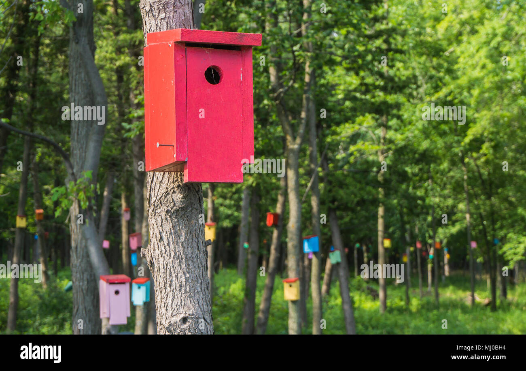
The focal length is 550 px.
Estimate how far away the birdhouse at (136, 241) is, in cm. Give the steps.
Edge pixels: (135, 232), (135, 250)
Physical size ~ 38.3 cm
Size in the image = 250 - 232 = 18 px
Distance = focal length * physical size / size in the image = 550 * 38.3 / 18 = 1170.3 cm
